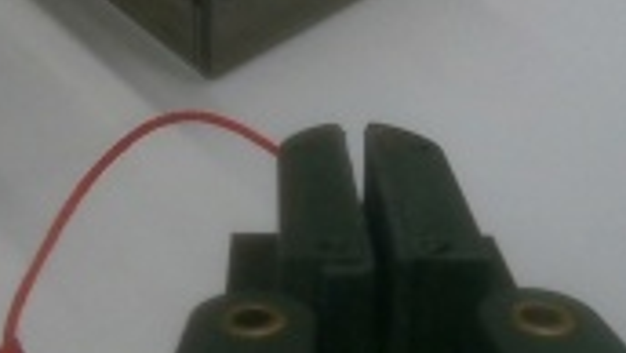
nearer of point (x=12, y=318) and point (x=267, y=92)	Point (x=12, y=318).
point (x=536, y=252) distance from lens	25.5 cm.
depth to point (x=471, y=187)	27.1 cm.
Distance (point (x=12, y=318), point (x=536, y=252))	16.0 cm.
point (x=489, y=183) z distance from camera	27.3 cm.
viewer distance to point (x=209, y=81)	29.4 cm.
